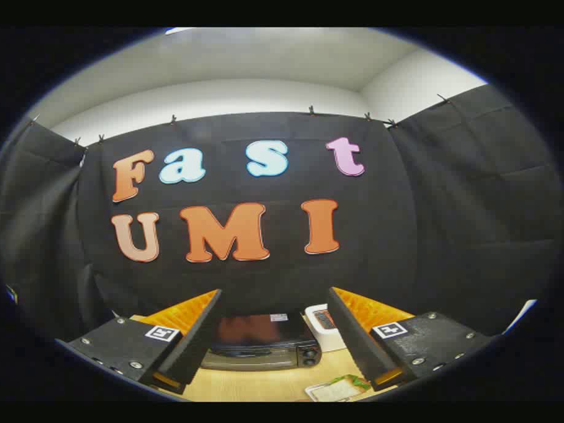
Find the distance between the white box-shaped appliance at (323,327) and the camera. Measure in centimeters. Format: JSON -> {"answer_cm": 48.9}
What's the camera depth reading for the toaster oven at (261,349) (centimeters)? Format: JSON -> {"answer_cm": 36.4}
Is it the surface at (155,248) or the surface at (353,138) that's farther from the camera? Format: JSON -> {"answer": "surface at (353,138)"}
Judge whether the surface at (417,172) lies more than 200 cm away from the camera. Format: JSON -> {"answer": false}
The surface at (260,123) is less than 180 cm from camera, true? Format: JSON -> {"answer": true}
